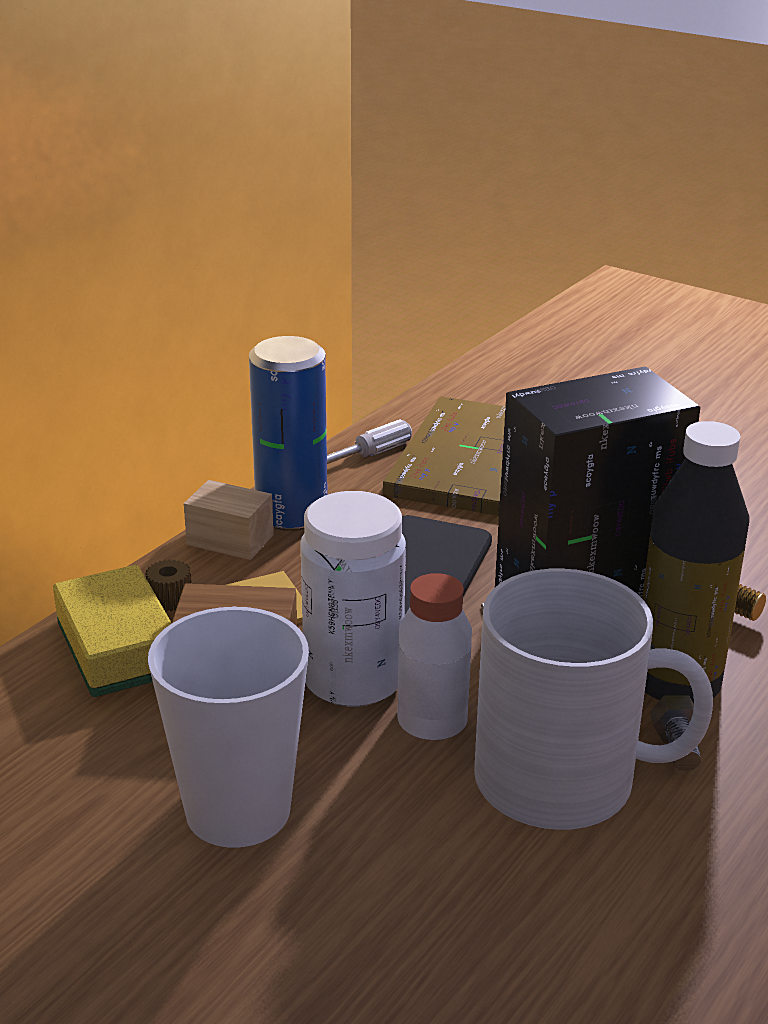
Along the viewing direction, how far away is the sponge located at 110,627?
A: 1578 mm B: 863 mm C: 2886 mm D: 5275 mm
B
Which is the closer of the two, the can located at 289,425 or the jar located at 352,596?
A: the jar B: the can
A
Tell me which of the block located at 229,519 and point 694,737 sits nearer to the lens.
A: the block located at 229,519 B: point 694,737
B
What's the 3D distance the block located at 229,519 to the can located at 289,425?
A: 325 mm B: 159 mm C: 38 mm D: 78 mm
D
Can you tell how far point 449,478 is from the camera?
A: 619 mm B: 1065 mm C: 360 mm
B
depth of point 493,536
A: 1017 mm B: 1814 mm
A
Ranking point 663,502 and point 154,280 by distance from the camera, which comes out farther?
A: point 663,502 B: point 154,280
B
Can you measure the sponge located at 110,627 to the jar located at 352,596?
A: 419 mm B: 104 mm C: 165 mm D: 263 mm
C
